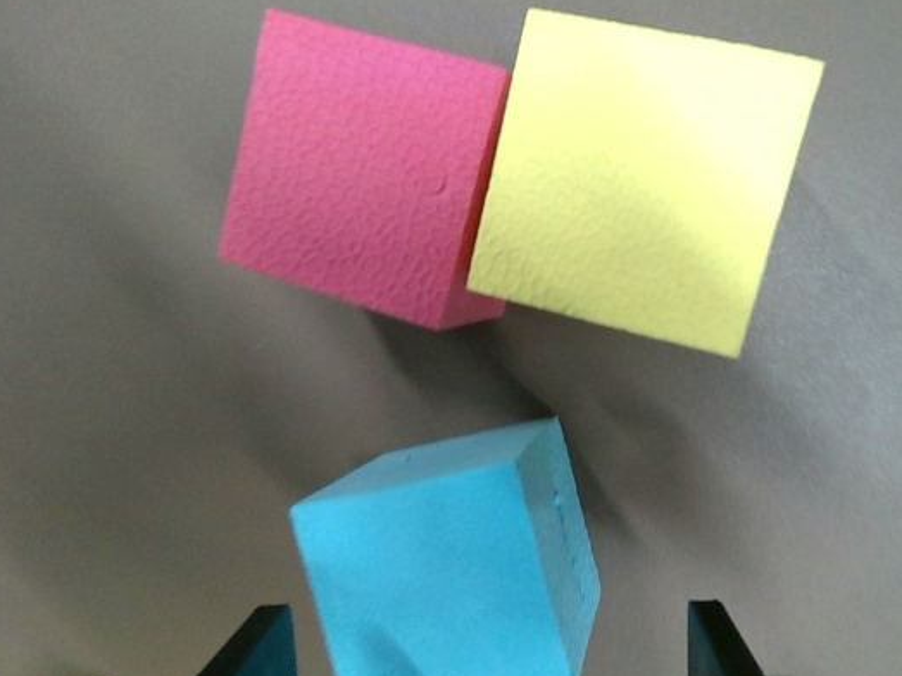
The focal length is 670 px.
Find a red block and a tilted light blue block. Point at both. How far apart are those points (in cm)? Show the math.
Red block: at (363, 169), depth ≈ 15.0 cm
Tilted light blue block: at (449, 575), depth ≈ 15.5 cm
Offset in the image plane ≈ 9.5 cm
Depth offset = 15.5 − 15.0 = 0.5 cm
Straight-line distance = √(offset in the image plane² + depth offset²) = √(9.5² + 0.5²) = 9.5 cm
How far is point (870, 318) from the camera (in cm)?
18.8
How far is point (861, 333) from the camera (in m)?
0.189
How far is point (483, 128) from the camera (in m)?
0.145
